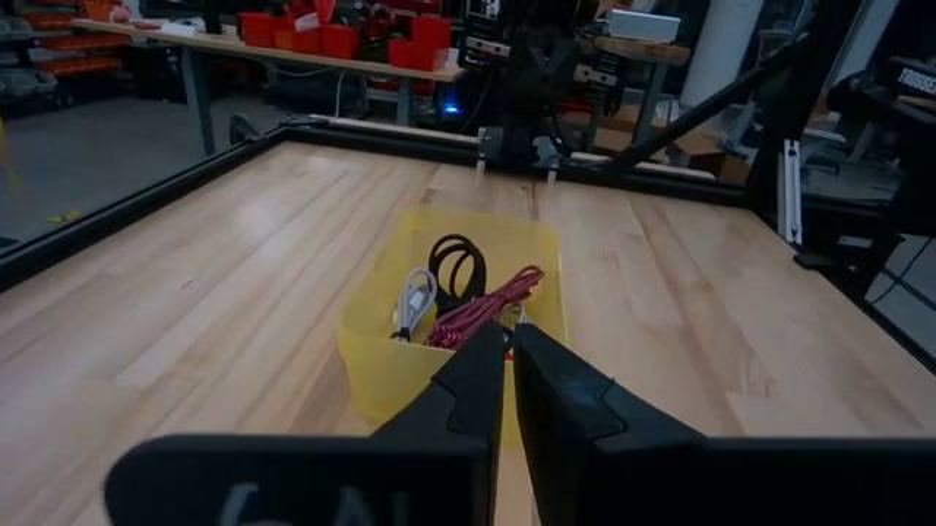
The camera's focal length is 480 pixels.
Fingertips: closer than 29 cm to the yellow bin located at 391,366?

Yes.

